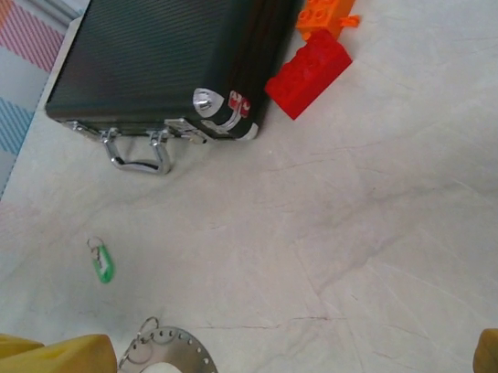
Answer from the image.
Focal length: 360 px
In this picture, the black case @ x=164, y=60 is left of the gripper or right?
Left, that's it.
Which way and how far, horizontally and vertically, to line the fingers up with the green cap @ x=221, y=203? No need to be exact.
I don't see any green cap in this image.
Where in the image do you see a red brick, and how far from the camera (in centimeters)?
x=309, y=72, 27 cm
